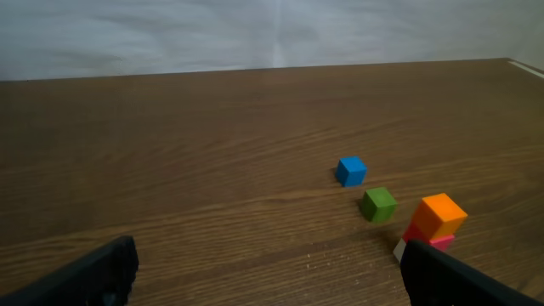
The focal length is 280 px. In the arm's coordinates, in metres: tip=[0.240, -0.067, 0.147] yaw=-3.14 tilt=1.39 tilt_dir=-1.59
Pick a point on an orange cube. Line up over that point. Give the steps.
Orange cube: pixel (439, 213)
Spot straight below the gripper: below the picture
Offset right in the picture ~ 0.147 m
Offset up in the picture ~ 0.108 m
Picture right, in the arm's axes = (cos(yaw), sin(yaw)) = (cos(-3.14), sin(-3.14)) = (-1.000, -0.002)
Picture up, in the arm's axes = (-sin(yaw), cos(yaw)) = (0.002, -1.000)
Move = offset right * picture right + offset up * picture up = 0.147 * (-1.000, -0.002) + 0.108 * (0.002, -1.000) = (-0.147, -0.108) m
Goal = tip + move = (0.240, -0.067) + (-0.147, -0.108) = (0.093, -0.175) m
Length of the move = sqrt((-0.147)**2 + (-0.108)**2) = 0.182 m
Lined up before the move (within 0.02 m)? 0.182 >= 0.02, so no
